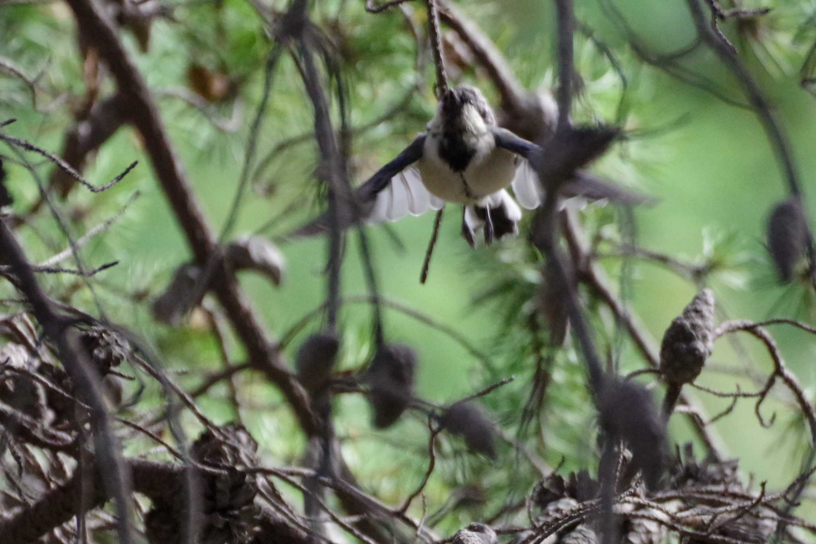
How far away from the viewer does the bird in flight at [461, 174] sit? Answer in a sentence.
It's 642 millimeters away.
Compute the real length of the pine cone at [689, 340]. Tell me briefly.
Somewhere around 42 millimeters.
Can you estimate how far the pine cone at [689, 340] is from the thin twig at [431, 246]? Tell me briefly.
Best guess: 115 millimeters.
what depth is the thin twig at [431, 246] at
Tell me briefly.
Roughly 573 millimeters.
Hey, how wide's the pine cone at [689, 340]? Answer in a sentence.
It measures about 20 millimeters.
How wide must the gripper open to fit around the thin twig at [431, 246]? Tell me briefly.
Close to 3 millimeters.
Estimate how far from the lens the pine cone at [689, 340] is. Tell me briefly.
Somewhere near 551 millimeters.
